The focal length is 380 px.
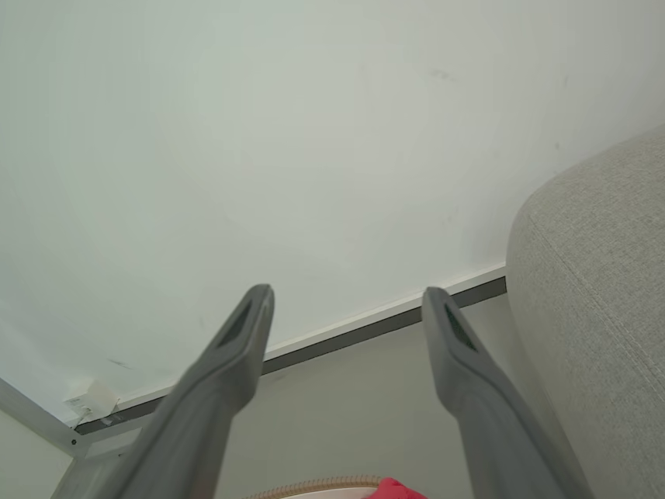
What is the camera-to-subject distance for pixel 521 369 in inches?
23.57

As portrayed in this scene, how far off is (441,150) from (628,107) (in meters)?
0.29

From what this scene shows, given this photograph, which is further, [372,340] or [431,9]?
[372,340]

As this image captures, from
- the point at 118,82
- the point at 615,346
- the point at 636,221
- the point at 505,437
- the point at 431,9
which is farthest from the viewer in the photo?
the point at 118,82

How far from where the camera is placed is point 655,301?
22.8 centimetres

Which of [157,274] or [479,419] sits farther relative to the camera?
[157,274]

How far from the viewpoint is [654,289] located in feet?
0.76

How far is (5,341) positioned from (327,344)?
2.554 ft

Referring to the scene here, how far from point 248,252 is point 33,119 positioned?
0.40 m

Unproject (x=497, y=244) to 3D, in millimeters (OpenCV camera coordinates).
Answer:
(307, -11, 694)

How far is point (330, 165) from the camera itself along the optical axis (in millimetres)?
645

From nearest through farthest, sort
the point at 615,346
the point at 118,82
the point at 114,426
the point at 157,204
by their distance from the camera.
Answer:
1. the point at 615,346
2. the point at 118,82
3. the point at 157,204
4. the point at 114,426

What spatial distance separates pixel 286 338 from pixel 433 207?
1.429 ft

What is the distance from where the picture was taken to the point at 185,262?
0.77 metres

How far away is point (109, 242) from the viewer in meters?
0.75

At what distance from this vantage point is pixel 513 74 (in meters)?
0.55

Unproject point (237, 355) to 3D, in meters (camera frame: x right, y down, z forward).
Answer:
(-0.021, 0.023, 0.085)

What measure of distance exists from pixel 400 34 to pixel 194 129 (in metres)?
0.34

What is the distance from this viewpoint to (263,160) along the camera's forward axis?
64.7 cm

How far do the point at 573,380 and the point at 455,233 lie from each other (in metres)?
0.44

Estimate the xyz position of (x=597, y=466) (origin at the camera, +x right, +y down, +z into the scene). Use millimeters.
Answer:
(198, 162, 259)

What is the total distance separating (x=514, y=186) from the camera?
2.097ft
